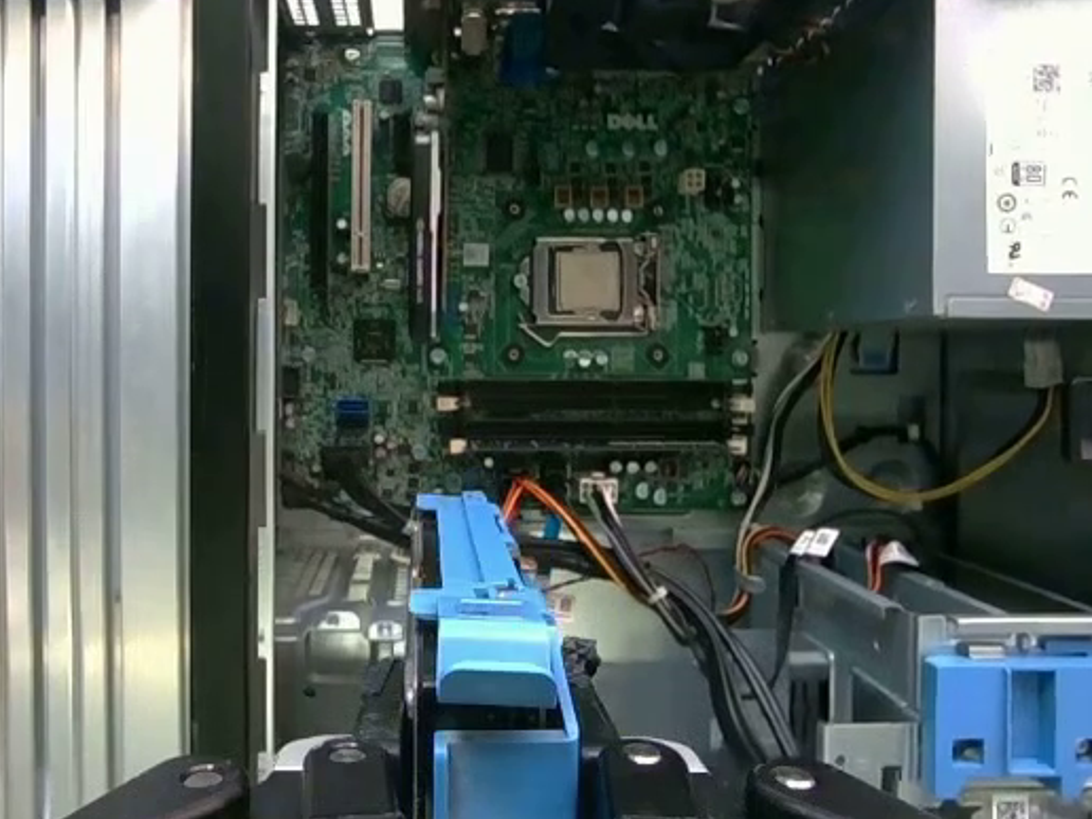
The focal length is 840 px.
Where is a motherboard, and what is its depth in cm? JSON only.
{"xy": [519, 288], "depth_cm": 43.1}
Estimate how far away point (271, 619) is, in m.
0.283
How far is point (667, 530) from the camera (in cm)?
44.4
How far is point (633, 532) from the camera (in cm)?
44.0
